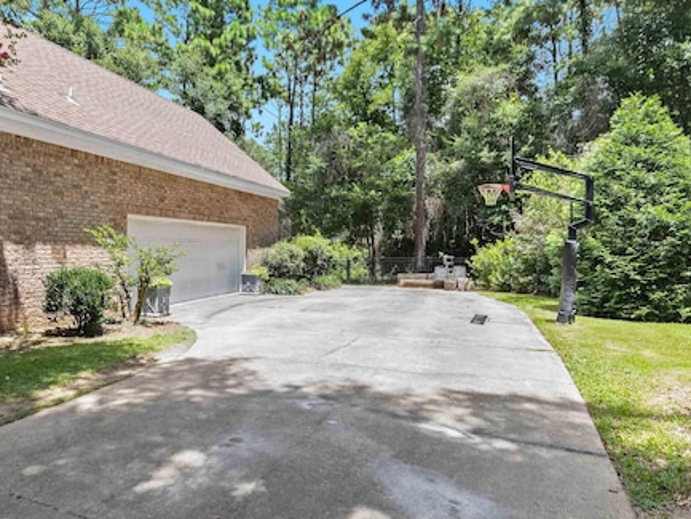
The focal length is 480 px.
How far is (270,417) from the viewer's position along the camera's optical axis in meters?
4.10

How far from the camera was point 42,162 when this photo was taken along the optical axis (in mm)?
7717

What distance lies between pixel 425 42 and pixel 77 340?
59.6 ft

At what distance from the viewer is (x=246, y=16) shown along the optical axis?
2900 centimetres

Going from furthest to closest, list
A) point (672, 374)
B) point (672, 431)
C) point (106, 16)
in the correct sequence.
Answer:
point (106, 16) > point (672, 374) > point (672, 431)

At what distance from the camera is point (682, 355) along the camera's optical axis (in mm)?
6951

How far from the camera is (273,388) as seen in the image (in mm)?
4933

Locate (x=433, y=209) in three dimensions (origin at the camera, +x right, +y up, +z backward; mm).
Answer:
(3885, 2288, -22498)

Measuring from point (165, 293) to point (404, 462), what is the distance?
24.4 feet

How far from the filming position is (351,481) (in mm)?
3056

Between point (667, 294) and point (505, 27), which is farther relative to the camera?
point (505, 27)

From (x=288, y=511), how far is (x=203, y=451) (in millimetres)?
987

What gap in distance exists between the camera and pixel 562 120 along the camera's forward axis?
21.6m

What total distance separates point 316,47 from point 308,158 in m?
7.57

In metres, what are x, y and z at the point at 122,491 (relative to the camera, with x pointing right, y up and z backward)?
(-1.34, -1.38, -2.77)

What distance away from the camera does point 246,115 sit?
2783 cm

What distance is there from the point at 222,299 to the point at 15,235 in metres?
6.04

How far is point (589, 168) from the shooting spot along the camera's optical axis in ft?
38.3

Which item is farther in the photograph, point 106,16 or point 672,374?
point 106,16

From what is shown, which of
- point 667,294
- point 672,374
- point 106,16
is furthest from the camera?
point 106,16

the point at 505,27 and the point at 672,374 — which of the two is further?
the point at 505,27

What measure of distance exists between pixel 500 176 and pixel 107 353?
18.8m

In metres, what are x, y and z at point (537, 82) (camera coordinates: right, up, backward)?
(9.24, 8.73, -24.58)
